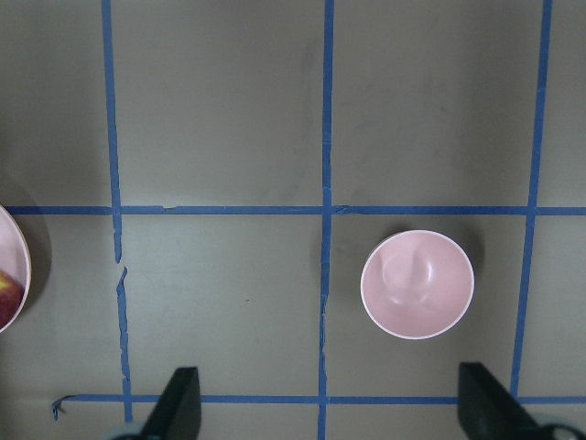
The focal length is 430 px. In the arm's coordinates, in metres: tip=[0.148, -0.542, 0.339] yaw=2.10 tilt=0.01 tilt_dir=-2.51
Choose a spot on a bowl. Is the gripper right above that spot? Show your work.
Bowl: pixel (417, 274)
Where the gripper would land: (308, 244)
Gap right in the picture: about 0.128 m
Gap up in the picture: about -0.038 m
Picture right, in the arm's axes = (cos(yaw), sin(yaw)) = (cos(2.10), sin(2.10)) = (-0.505, 0.863)
Picture up, in the arm's axes = (-sin(yaw), cos(yaw)) = (-0.863, -0.505)
Move = gap right * picture right + gap up * picture up = 0.128 * (-0.505, 0.863) + (-0.038) * (-0.863, -0.505) = (-0.032, 0.130) m
New position = tip + move = (0.148, -0.542) + (-0.032, 0.130) = (0.116, -0.412) m
Distance to move = sqrt((-0.032)^2 + 0.130^2) = 0.134 m
Lined up (within 0.02 m)? 0.134 >= 0.02, so no
